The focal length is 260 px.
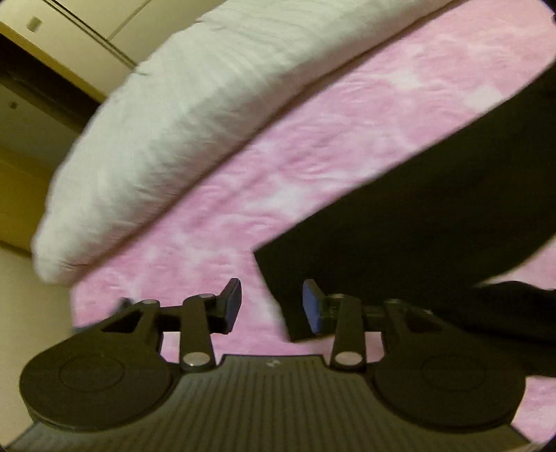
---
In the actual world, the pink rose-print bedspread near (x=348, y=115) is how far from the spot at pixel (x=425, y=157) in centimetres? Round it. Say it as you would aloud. Thirteen centimetres.
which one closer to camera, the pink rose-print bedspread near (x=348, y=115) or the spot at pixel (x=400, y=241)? The spot at pixel (x=400, y=241).
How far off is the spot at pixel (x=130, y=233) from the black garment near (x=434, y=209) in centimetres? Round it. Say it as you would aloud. Fifty-seven centimetres.
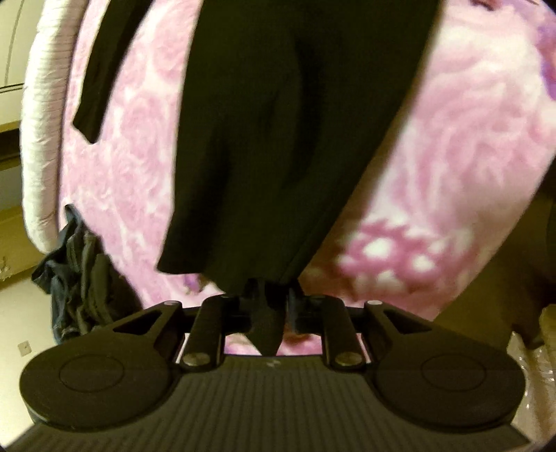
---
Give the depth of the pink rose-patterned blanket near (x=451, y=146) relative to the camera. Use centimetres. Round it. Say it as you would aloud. Eleven centimetres.
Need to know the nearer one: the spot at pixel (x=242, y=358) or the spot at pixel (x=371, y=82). The spot at pixel (x=242, y=358).
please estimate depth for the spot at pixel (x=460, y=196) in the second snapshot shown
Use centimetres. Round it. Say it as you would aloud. Twelve centimetres.
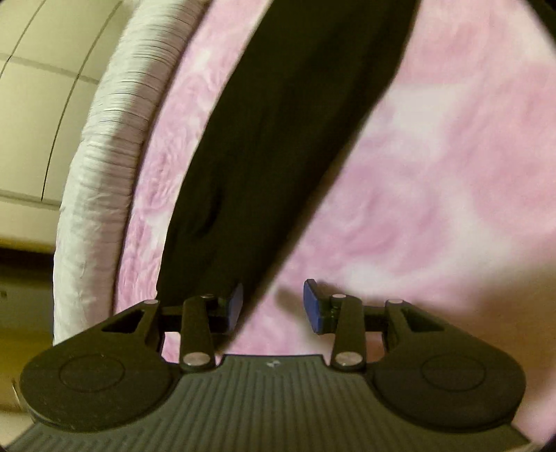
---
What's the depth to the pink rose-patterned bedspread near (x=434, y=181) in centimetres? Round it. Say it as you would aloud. Twelve centimetres.
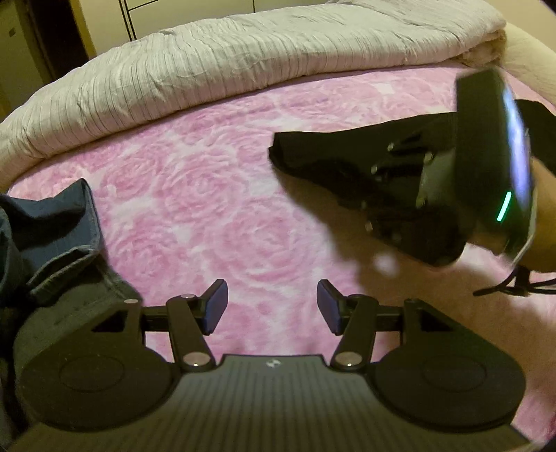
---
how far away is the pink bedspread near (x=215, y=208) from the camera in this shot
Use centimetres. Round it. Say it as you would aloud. Thirty-eight centimetres.
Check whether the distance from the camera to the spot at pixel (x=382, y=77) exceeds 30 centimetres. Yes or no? Yes.
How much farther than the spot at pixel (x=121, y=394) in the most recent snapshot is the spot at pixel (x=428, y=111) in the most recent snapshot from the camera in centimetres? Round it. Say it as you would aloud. Thirty-nine centimetres.
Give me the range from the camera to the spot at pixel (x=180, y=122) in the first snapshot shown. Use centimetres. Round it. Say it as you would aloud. Thirty-eight centimetres.
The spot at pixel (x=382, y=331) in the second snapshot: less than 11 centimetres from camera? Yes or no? Yes.
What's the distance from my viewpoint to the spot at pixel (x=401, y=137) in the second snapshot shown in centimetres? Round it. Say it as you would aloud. Thirteen centimetres.
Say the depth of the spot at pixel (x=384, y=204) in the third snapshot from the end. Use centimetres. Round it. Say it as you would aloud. Fifteen centimetres.
